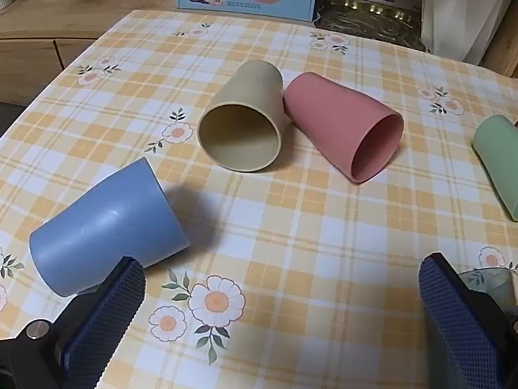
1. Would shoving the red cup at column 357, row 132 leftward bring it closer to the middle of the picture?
yes
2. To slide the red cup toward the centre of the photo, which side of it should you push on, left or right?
right
